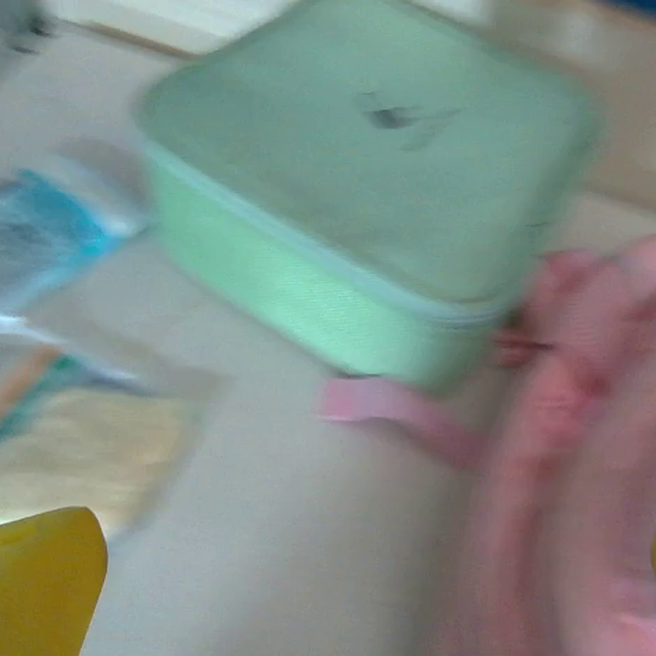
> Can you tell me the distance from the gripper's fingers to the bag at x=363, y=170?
Approximately 22.9 cm.
